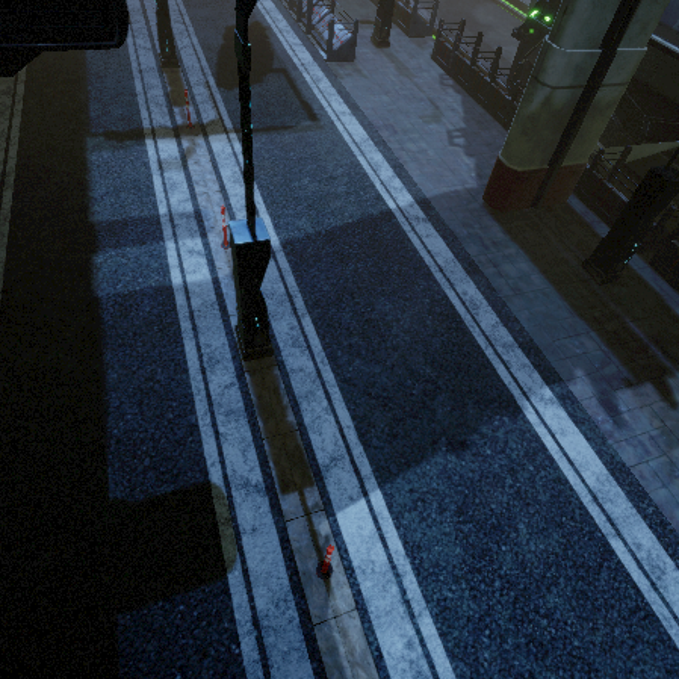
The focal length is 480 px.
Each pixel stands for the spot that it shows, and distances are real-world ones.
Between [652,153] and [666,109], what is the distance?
3.21ft

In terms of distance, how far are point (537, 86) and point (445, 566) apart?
8.77 meters

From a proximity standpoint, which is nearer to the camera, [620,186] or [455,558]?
[455,558]

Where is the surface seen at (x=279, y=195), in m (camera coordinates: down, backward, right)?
(-3.32, -11.04, -1.38)

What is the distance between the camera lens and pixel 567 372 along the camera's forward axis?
340 inches

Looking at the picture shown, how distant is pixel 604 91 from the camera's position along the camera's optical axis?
9.58 metres

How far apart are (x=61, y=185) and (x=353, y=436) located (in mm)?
8492

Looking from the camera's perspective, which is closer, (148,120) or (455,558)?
(455,558)

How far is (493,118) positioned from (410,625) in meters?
13.9

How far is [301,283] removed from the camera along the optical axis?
9.35 m

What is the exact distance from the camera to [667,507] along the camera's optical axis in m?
7.22

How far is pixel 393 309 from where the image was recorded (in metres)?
9.17

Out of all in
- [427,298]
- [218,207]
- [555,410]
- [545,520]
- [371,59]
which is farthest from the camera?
[371,59]

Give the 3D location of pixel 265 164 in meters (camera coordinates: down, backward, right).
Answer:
(-4.34, -11.80, -1.82)

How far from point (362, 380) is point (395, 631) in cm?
357

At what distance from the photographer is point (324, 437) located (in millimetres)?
7370

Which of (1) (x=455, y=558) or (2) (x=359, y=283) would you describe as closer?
(1) (x=455, y=558)

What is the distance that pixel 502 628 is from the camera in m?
6.02

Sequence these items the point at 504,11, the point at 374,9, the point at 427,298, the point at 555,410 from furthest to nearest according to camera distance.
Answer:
the point at 504,11 > the point at 374,9 > the point at 427,298 > the point at 555,410

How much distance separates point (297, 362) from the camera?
8188mm

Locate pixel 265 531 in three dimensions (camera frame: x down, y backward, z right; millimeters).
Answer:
(2512, -6458, -969)

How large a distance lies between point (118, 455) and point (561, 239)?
10.1 metres

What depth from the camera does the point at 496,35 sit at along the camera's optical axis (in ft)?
73.7
